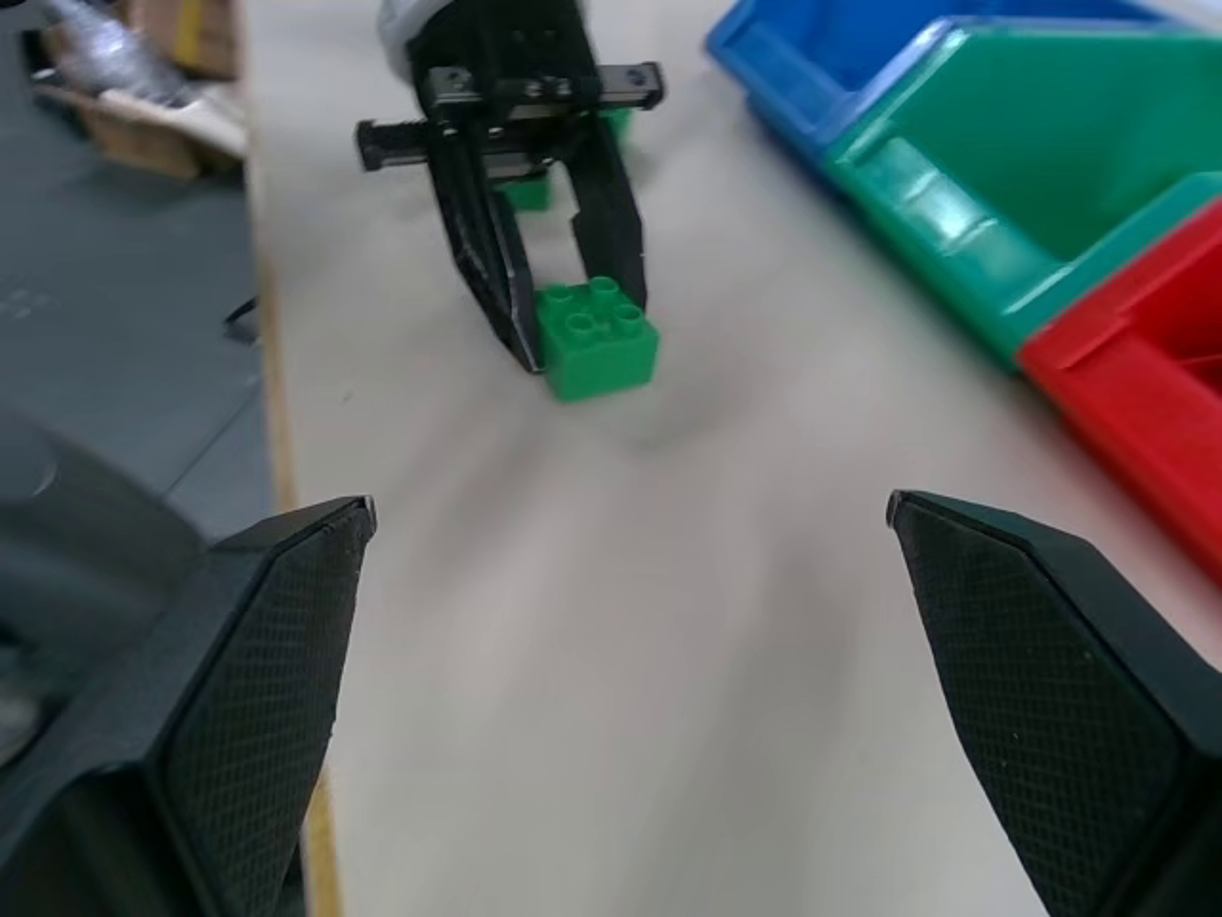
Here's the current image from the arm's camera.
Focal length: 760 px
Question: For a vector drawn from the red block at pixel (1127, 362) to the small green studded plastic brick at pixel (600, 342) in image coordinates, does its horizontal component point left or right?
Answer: left

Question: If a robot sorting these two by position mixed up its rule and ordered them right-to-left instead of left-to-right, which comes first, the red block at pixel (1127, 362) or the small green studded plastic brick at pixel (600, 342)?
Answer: the red block

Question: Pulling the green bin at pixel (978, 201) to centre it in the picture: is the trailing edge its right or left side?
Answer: right

